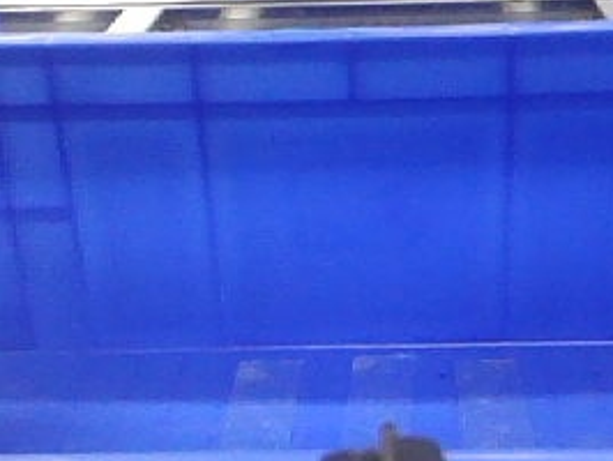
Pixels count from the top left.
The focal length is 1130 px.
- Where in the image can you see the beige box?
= Beige box not found
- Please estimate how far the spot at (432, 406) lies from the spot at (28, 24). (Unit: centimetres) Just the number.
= 81.1
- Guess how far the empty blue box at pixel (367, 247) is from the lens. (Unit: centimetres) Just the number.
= 53.4
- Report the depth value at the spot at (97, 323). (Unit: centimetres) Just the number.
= 56.0
